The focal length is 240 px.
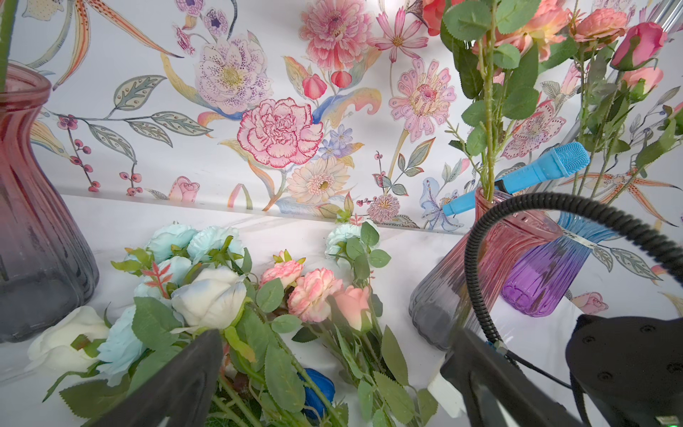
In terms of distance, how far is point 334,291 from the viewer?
11.99 inches

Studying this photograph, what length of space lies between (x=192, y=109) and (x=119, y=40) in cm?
11.5

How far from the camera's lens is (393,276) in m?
0.455

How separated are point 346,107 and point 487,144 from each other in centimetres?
27.9

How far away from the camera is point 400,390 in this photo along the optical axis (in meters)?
0.268

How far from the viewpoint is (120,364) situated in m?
0.195

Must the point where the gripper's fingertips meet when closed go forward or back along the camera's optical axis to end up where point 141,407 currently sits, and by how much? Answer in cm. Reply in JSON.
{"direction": "back", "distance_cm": 3.5}

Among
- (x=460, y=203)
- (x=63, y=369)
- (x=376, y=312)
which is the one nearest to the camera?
(x=63, y=369)

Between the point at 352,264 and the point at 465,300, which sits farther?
the point at 352,264

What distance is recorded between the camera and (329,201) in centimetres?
56.9

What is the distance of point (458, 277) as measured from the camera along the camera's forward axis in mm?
325

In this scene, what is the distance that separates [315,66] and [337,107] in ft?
0.254

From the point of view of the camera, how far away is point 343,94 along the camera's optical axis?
1.497 feet

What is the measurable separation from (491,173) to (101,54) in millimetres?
552

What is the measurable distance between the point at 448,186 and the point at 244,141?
1.683 ft

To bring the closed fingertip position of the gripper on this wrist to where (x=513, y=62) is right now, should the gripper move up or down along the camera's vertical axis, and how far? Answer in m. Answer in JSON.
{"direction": "up", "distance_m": 0.181}

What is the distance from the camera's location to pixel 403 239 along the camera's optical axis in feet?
1.874

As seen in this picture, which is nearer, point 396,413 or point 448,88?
point 396,413

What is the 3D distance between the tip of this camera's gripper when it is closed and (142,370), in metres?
0.199

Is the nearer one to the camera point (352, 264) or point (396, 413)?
point (396, 413)

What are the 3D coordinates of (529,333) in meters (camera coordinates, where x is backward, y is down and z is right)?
(-0.445, 0.218, 0.355)

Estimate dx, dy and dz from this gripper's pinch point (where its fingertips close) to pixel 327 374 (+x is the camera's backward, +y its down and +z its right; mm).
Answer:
(-182, 130, -12)

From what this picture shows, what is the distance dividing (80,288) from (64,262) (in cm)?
3.5

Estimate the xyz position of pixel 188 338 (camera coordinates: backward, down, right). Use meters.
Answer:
(-0.217, 0.111, -0.136)

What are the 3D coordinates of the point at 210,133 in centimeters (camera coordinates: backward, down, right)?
(-43.2, -12.7, -23.0)

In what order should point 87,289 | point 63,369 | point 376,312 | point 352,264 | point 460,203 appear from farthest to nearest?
1. point 460,203
2. point 352,264
3. point 376,312
4. point 87,289
5. point 63,369

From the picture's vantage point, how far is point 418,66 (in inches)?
18.33
